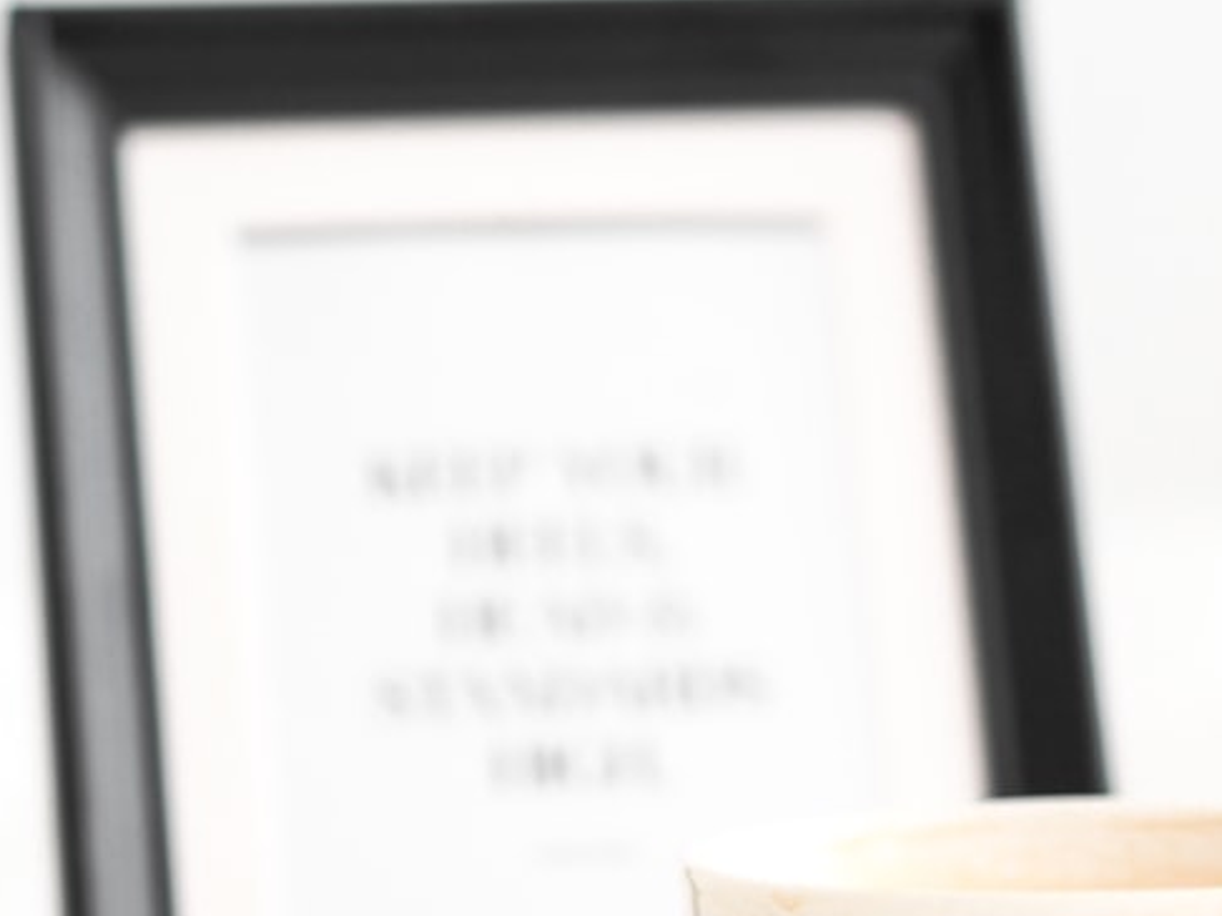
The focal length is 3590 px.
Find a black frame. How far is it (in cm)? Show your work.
Location: (470, 81)
Edge pixels: (41, 465), (1035, 202)
Size in the image = sqrt((1035 - 41)**2 + (465 - 202)**2) = 1028 px
Actual size ~ 18.0 cm
Depth = focal length * actual size / size in the image = 3590 * 18.0 / 1028 = 62.9 cm
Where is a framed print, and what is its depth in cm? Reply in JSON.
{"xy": [523, 490], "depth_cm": 63.7}
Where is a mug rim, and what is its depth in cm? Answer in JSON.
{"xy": [1012, 816], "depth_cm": 48.5}
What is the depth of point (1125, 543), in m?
0.785
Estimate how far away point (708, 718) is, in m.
0.639
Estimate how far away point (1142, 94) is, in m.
0.814
